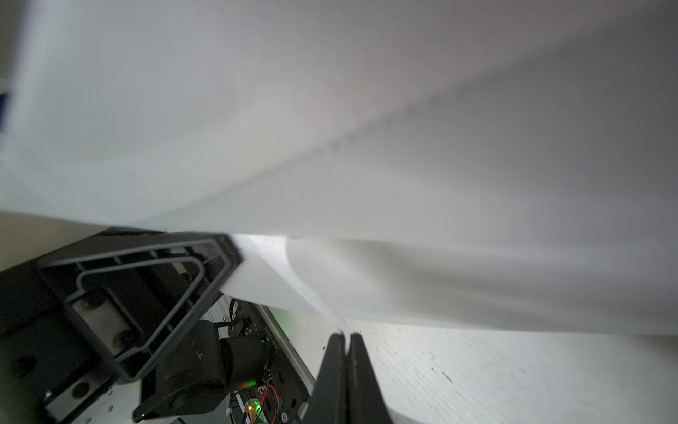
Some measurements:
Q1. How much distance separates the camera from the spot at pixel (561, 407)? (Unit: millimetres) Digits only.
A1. 170

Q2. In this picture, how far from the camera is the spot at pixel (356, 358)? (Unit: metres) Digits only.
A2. 0.078

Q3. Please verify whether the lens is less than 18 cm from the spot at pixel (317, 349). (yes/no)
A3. No.

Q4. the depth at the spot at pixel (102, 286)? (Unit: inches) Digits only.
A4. 3.8

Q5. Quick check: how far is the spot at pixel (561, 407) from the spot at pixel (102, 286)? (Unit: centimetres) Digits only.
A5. 28.6

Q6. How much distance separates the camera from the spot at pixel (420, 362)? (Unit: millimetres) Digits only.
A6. 232

